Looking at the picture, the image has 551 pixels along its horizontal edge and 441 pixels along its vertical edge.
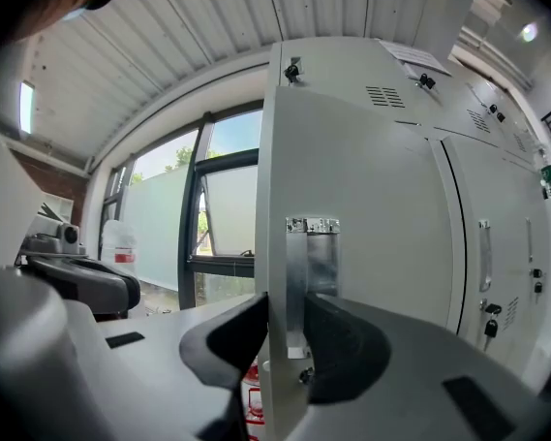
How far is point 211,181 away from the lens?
1.27m

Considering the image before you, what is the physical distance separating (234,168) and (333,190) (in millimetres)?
1185

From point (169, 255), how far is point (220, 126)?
1388mm

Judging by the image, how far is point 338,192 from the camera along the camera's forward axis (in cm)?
11.6

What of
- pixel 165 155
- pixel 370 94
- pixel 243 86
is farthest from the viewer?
pixel 165 155

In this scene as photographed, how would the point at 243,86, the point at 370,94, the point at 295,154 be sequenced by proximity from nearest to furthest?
the point at 295,154 → the point at 370,94 → the point at 243,86

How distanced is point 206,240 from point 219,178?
1.857 ft

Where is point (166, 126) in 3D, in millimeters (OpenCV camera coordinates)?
(-1367, -1142, 1403)

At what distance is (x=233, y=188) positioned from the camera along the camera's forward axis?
1199mm

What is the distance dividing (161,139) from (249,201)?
1.70m

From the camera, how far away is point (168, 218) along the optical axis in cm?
131.4

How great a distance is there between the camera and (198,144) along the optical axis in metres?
1.22

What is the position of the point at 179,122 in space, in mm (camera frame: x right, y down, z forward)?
(-1154, -1145, 1389)

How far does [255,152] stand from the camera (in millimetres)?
1049

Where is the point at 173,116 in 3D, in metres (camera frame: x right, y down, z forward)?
(-1.178, -1.166, 1.290)

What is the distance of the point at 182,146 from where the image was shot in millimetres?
1434

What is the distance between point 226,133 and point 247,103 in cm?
38.1

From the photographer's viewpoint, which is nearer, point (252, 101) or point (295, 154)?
point (295, 154)

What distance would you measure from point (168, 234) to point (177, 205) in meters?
0.29

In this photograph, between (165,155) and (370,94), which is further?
(165,155)

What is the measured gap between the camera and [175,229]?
125.8 cm

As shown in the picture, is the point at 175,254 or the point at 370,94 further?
the point at 175,254

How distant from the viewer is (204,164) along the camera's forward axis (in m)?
1.17
